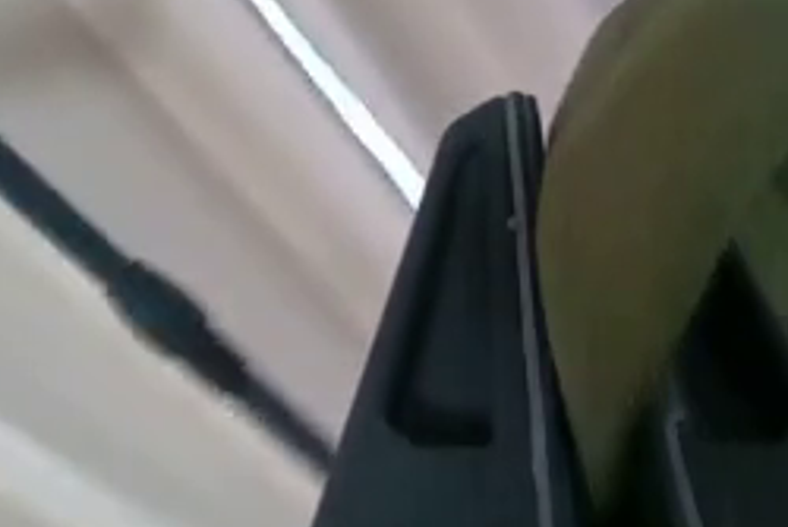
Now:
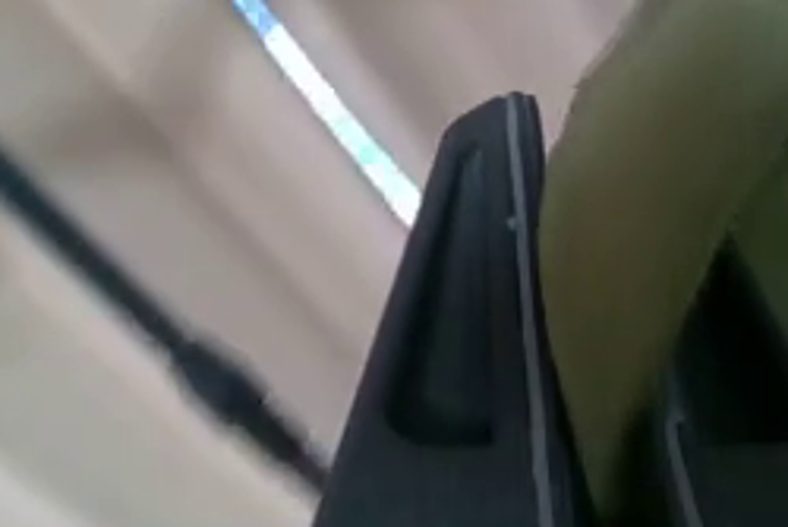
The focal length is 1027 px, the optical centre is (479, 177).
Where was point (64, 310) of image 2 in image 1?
[3, 229]
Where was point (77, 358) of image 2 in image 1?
[18, 277]
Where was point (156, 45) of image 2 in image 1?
out of view
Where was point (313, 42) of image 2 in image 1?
out of view
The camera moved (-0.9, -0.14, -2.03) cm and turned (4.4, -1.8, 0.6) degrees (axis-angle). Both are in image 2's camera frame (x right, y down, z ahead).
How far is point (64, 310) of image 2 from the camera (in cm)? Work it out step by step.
Match in image 1: (3, 229)
Lens distortion: small
Without the rotation = (3, 229) rotated by (-4.4, 1.8, -0.6) degrees = (39, 312)
Parallax in x = 39 - 64 = -25 px
Pixels from centre = 39 - 479 = -440 px
Depth = (focal length * move right - pixels from centre * move ahead) / parallax = (1027 * (-0.9) - (-440) * (-2.03)) / (-25) = (-924.3 - 893.2) / (-25) = -1817.5 / (-25) = 72.7 cm
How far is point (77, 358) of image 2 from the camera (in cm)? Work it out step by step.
Match in image 1: (18, 277)
Lens distortion: small
Without the rotation = (18, 277) rotated by (-4.4, 1.8, -0.6) degrees = (53, 360)
Parallax in x = 53 - 77 = -24 px
Pixels from centre = 53 - 479 = -426 px
Depth = (focal length * move right - pixels from centre * move ahead) / parallax = (1027 * (-0.9) - (-426) * (-2.03)) / (-24) = (-924.3 - 864.78) / (-24) = -1789.08 / (-24) = 74.5 cm
